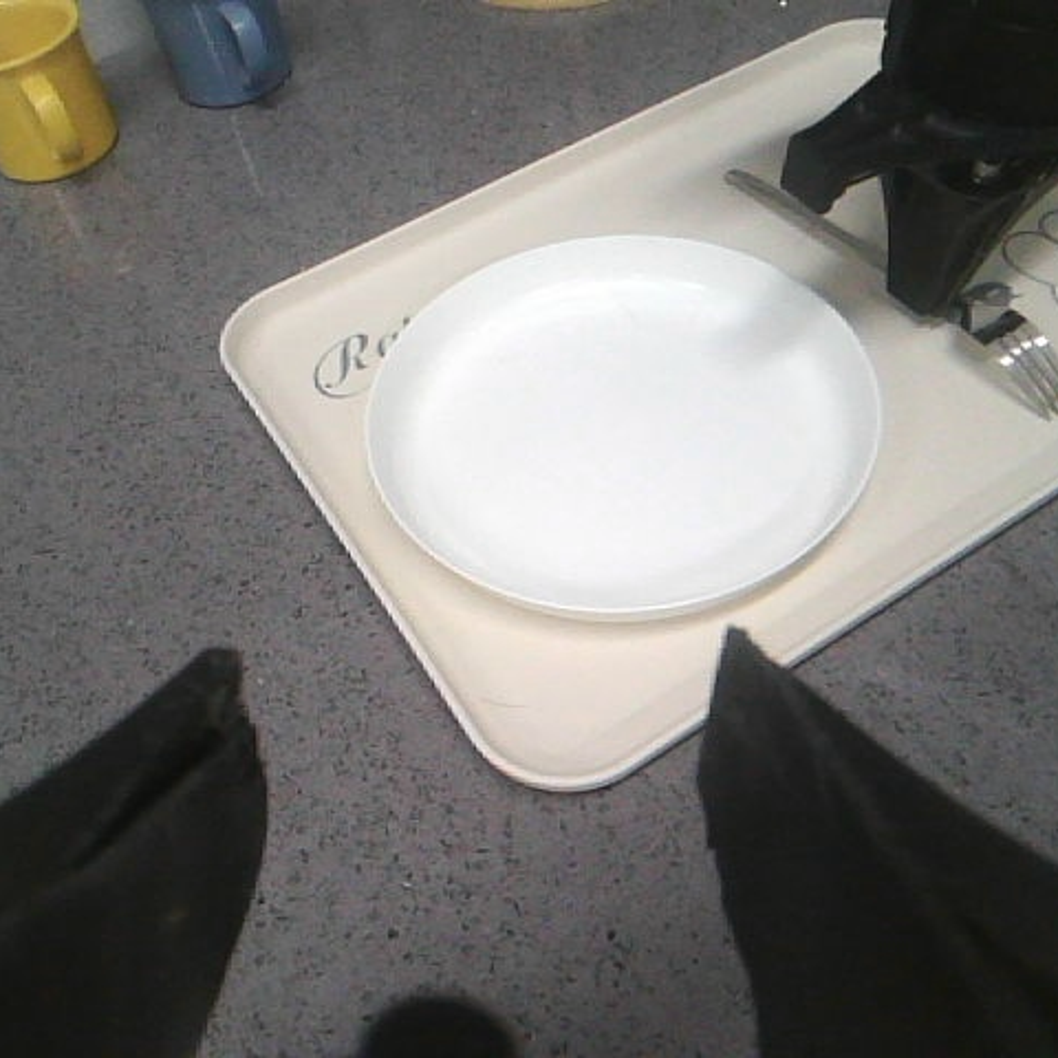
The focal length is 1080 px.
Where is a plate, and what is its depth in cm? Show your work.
Location: (624, 424)
Edge pixels: (366, 427), (880, 427)
Size in the image = 880 - 366 = 514 px
Physical size: about 18.2 cm
Depth = focal length * physical size / size in the image = 1080 * 18.2 / 514 = 38.2 cm
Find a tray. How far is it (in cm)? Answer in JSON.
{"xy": [565, 704], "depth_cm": 33.9}
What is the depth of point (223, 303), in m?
0.487
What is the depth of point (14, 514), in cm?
41.9
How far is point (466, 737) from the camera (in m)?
0.336
